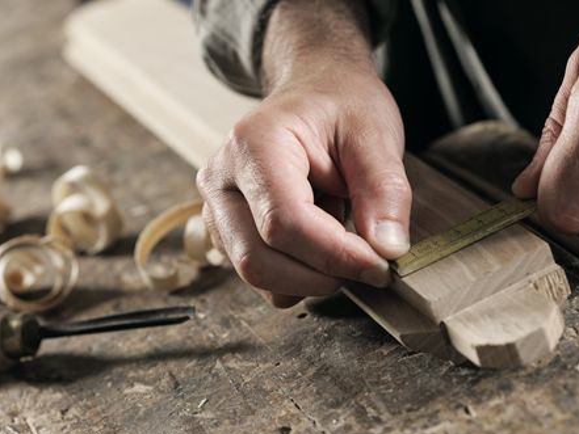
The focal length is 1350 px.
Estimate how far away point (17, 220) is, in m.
0.824
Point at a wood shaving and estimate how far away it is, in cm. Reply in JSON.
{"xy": [32, 273], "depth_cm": 75.6}
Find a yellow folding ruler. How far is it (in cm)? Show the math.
Location: (462, 235)
Edge pixels: (393, 269), (533, 201)
Size in the image = sqrt((533 - 393)**2 + (269 - 201)**2) = 156 px
Physical size ~ 7.0 cm
Distance from the camera = focal length * physical size / size in the image = 1350 * 7.0 / 156 = 60.6 cm
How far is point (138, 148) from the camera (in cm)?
87.2
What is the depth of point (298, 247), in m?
0.592
